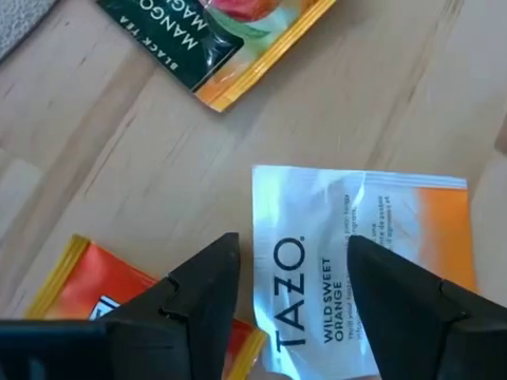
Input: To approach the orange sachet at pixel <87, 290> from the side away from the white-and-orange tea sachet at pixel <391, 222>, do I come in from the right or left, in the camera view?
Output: left
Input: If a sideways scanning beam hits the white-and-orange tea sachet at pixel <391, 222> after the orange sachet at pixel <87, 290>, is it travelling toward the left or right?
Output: right
